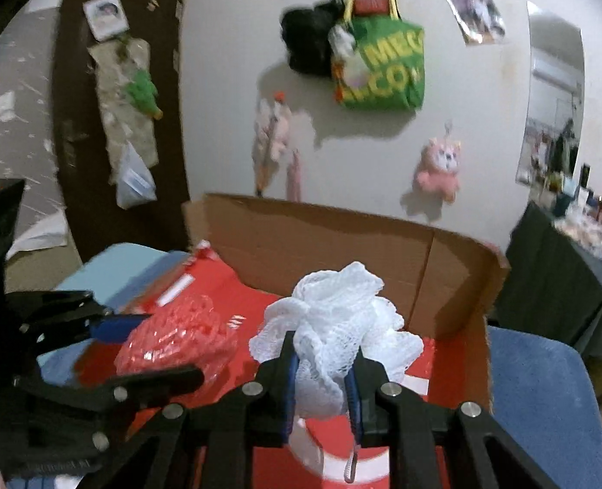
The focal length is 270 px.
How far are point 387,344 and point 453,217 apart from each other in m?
1.107

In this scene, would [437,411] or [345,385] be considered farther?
[345,385]

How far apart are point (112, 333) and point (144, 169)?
121.2 centimetres

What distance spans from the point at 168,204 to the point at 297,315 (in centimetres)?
156.2

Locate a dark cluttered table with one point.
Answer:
[587,283]

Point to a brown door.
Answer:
(116,101)

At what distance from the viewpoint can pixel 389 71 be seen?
2.369 ft

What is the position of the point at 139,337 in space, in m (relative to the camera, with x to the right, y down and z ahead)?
(-0.094, 0.050, 0.124)

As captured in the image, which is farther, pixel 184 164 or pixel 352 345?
pixel 184 164

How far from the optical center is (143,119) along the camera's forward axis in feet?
3.519

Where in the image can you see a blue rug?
(539, 404)

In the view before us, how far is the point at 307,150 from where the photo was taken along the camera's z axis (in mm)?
1155

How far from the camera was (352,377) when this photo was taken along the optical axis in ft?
0.270

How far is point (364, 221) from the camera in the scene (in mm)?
254

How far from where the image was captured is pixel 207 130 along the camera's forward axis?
4.328 feet

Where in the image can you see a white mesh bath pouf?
(336, 318)

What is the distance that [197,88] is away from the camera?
3.995ft

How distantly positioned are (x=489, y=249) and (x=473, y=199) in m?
0.931

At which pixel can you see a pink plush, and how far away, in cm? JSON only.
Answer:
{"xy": [439, 167], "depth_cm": 86.2}

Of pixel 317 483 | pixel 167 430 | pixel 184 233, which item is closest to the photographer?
pixel 167 430

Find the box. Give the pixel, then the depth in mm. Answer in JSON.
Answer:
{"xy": [353, 249], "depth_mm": 274}

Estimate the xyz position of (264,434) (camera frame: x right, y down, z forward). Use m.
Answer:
(-0.011, 0.052, 0.059)

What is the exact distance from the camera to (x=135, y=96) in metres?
0.953
